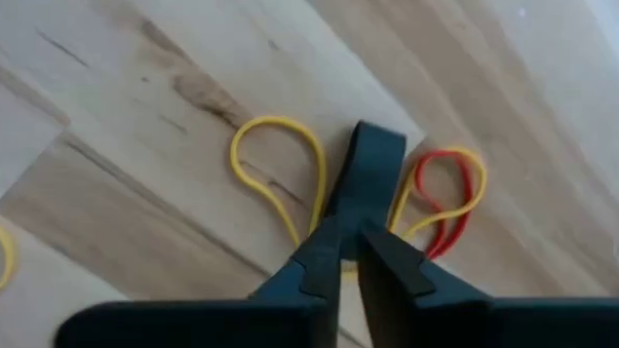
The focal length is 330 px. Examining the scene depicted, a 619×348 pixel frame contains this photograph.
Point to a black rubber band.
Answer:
(373, 164)

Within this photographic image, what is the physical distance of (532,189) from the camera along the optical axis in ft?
0.498

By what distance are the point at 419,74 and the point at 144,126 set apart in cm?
10.7

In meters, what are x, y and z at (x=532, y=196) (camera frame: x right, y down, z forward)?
(0.105, 0.011, 0.152)

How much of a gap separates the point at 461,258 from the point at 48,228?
172 millimetres

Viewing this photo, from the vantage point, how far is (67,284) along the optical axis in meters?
0.131

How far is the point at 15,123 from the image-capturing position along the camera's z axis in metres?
0.117

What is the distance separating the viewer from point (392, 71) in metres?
0.131

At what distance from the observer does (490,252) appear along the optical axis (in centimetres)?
15.6

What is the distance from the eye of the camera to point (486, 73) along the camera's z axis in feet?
0.447

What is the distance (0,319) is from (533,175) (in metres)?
0.230

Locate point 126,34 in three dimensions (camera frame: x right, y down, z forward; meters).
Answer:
(-0.063, -0.048, 0.115)

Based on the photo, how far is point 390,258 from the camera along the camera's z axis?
7.3 cm

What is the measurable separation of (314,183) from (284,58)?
0.163ft

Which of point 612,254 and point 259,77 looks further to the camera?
point 612,254

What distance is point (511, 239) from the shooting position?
6.14 inches

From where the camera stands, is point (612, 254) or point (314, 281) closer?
point (314, 281)

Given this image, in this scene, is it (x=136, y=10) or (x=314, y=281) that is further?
(x=136, y=10)
